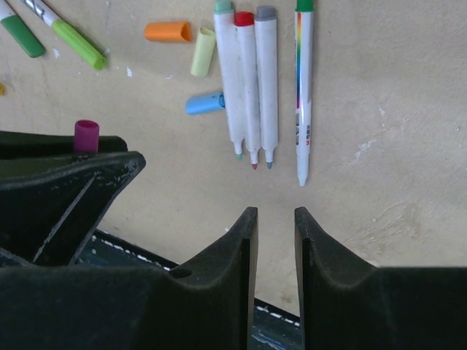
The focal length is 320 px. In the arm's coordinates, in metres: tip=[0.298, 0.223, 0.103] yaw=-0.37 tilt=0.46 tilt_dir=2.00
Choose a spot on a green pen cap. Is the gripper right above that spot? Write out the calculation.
Green pen cap: pixel (66, 32)
Where the gripper would land: (320, 135)
Gap right in the picture ≈ -0.192 m
Gap up in the picture ≈ 0.062 m
Picture right, in the arm's axes = (cos(yaw), sin(yaw)) = (cos(-0.37), sin(-0.37)) = (0.932, -0.362)
Picture up, in the arm's axes = (-sin(yaw), cos(yaw)) = (0.362, 0.932)
Move = gap right * picture right + gap up * picture up = -0.192 * (0.932, -0.362) + 0.062 * (0.362, 0.932) = (-0.157, 0.127) m
Goal = tip + move = (0.298, 0.223) + (-0.157, 0.127) = (0.141, 0.350) m
Length of the move = sqrt((-0.157)^2 + 0.127^2) = 0.202 m
Lined up (within 0.02 m)? 0.202 >= 0.02, so no
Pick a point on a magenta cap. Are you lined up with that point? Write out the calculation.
Magenta cap: pixel (85, 127)
Where the gripper would land: (320, 135)
Gap right in the picture ≈ -0.099 m
Gap up in the picture ≈ 0.031 m
Picture right, in the arm's axes = (cos(yaw), sin(yaw)) = (cos(-0.37), sin(-0.37)) = (0.932, -0.362)
Picture up, in the arm's axes = (-sin(yaw), cos(yaw)) = (0.362, 0.932)
Move = gap right * picture right + gap up * picture up = -0.099 * (0.932, -0.362) + 0.031 * (0.362, 0.932) = (-0.081, 0.065) m
Goal = tip + move = (0.298, 0.223) + (-0.081, 0.065) = (0.217, 0.288) m
Length of the move = sqrt((-0.081)^2 + 0.065^2) = 0.104 m
Lined up (within 0.02 m)? 0.104 >= 0.02, so no
